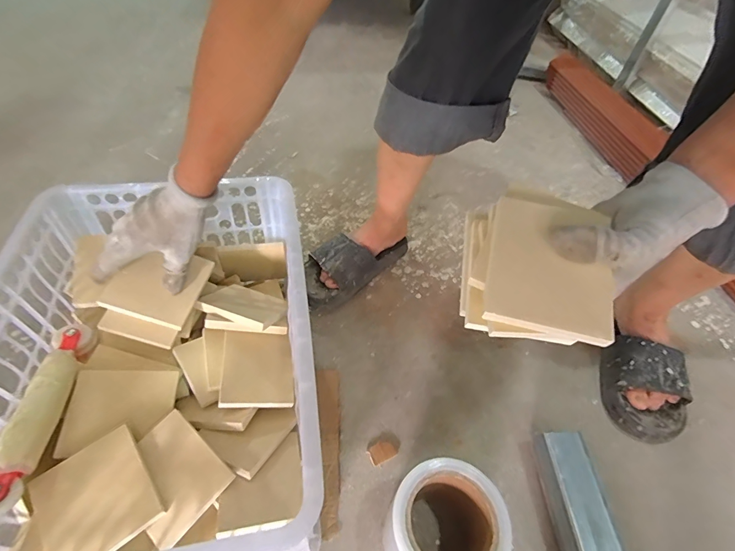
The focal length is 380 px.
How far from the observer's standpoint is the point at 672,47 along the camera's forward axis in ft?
3.749

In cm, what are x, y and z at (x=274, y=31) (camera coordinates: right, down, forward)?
(-7.4, -19.5, 30.0)

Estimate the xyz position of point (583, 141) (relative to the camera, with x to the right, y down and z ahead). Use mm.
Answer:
(628, -388, 1091)

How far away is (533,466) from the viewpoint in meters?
0.484

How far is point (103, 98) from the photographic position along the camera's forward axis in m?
1.115

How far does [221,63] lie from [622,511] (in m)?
0.656

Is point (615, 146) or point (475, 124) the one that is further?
point (615, 146)

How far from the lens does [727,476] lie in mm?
490

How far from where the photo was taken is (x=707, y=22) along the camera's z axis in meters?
1.093

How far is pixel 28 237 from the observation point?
16.95 inches

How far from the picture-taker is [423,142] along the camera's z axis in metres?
0.492

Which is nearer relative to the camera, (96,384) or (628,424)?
(96,384)

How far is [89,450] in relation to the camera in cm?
36.2

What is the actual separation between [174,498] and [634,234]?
0.435 m

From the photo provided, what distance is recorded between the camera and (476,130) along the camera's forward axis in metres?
0.501

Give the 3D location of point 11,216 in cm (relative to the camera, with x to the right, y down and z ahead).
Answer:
(-72.4, -12.0, 76.7)

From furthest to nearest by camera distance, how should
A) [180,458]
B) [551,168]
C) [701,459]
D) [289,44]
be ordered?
[551,168] > [701,459] > [180,458] > [289,44]

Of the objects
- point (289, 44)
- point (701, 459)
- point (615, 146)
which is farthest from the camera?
point (615, 146)

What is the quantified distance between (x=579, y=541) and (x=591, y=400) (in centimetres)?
21.5

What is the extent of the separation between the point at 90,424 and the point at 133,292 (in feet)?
0.471

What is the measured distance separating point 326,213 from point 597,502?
64.8 centimetres

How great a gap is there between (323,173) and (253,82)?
1.935 feet

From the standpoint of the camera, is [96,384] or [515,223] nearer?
[515,223]
